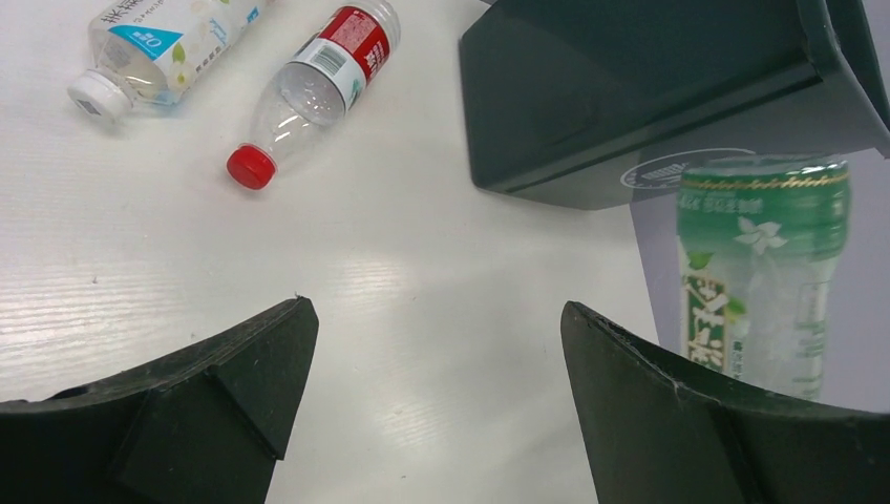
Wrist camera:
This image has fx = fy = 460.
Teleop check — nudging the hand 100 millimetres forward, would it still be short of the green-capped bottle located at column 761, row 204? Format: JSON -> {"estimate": false}
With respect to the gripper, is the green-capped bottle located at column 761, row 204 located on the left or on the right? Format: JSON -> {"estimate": "right"}
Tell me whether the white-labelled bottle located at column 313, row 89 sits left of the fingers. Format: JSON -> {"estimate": true}
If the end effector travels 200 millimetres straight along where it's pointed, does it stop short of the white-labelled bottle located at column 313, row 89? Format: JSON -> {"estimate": true}
